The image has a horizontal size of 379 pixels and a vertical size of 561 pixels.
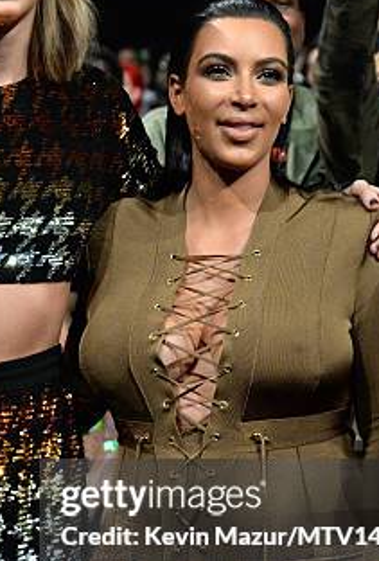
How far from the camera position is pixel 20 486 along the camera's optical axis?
1.83m

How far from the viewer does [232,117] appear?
5.81 ft

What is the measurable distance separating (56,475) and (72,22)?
642 millimetres

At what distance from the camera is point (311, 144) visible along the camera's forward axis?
2.97 meters

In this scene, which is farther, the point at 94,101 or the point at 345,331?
the point at 94,101

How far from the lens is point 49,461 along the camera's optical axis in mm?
1843

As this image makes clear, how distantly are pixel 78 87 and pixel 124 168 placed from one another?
0.44 feet

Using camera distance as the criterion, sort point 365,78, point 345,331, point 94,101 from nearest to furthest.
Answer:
1. point 345,331
2. point 94,101
3. point 365,78

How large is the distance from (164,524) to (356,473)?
25cm

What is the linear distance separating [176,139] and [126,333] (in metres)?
0.31

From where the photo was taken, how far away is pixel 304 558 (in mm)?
1698

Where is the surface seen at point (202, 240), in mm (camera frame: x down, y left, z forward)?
(-53, -16, 1828)

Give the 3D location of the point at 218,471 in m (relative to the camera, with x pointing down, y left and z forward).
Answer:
(0.24, -0.04, 1.72)

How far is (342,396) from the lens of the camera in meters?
1.74

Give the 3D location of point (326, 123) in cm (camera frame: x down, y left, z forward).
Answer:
(-30, -26, 268)

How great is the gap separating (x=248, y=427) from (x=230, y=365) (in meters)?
0.08

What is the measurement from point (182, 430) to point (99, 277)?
264mm

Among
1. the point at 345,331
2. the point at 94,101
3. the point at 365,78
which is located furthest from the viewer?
the point at 365,78

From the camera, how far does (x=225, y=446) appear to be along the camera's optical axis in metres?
1.72

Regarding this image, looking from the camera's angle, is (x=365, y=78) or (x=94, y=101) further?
(x=365, y=78)

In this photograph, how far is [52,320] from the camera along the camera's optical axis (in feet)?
6.21

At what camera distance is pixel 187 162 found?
75.4 inches

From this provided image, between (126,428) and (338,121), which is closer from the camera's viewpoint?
(126,428)
